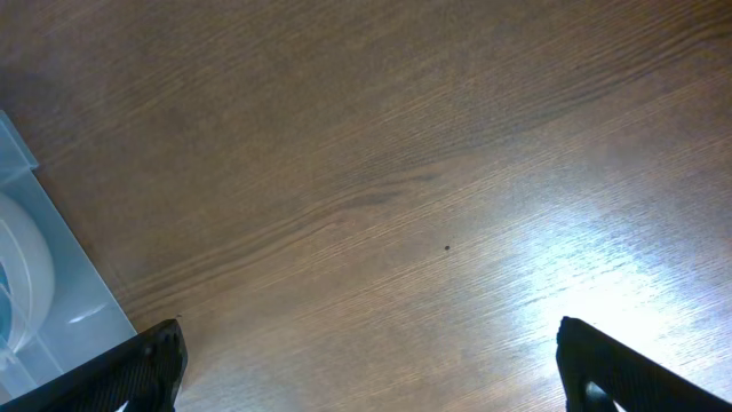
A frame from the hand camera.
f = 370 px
For this image, determine the depth of point column 334, row 147. Answer in a sentence. In this image, the depth of point column 334, row 147 is roughly 0.344 m.
Which one is more distant from the lens: point column 20, row 283 or point column 104, row 388? Answer in a sentence. Out of point column 20, row 283 and point column 104, row 388, the one further from the camera is point column 20, row 283.
At what distance from the camera does point column 562, row 250 appear? Answer in a sentence. The estimated depth of point column 562, row 250 from the camera is 0.349 m.
